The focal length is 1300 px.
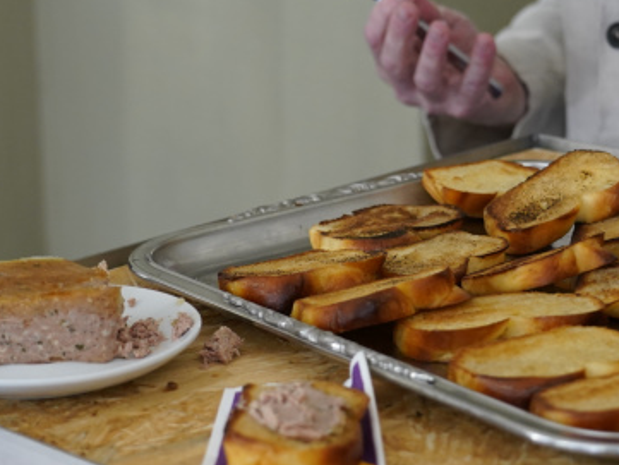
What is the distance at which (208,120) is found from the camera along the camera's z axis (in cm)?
335

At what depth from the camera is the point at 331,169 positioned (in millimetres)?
3047

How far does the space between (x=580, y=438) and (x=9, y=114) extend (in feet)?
9.99

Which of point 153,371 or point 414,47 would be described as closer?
point 153,371

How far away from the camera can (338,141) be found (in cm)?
301

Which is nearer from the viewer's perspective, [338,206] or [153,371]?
[153,371]

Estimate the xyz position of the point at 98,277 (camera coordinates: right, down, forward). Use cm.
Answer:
(-16, 3, 102)

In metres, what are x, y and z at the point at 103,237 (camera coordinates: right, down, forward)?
(-0.58, 0.02, 3.72)

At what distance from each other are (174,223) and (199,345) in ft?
8.14

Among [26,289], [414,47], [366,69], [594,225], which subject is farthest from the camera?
[366,69]

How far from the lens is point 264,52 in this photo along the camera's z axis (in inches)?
125

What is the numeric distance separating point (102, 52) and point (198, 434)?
2768mm

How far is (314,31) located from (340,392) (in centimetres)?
220

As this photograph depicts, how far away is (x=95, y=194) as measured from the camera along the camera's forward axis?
369 centimetres

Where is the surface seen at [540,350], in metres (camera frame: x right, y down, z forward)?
(0.16, 0.08, 0.92)

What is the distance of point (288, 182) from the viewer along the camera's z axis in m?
3.19

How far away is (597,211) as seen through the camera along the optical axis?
1240mm

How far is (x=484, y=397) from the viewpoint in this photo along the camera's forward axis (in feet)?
2.72

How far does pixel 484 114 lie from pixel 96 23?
1.89 meters

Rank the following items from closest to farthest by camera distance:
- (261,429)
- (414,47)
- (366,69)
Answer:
(261,429)
(414,47)
(366,69)

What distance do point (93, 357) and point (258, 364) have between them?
130mm

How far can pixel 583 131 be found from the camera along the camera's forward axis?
74.2 inches

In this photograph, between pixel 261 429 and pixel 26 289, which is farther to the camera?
pixel 26 289
